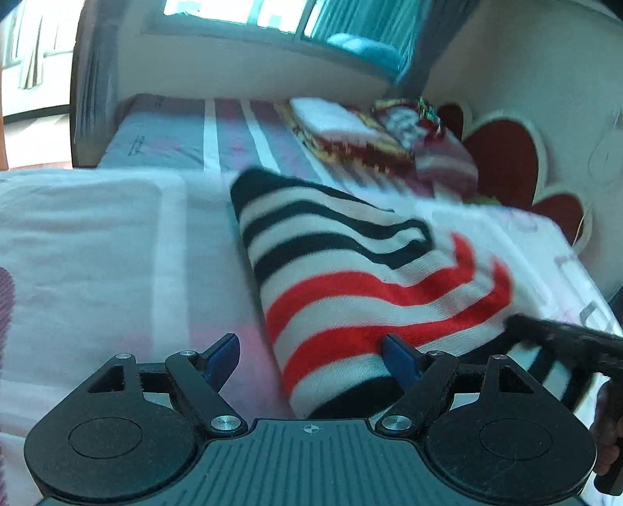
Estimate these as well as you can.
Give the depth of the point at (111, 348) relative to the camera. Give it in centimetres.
~13.3 centimetres
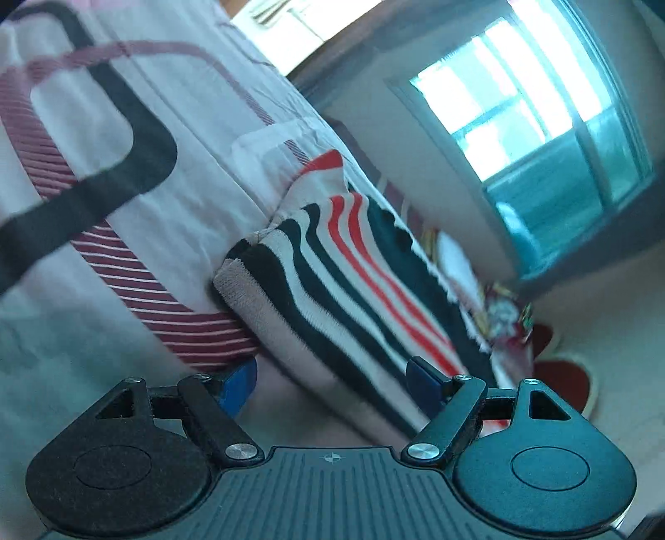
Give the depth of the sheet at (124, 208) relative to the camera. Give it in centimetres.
~11.5 centimetres
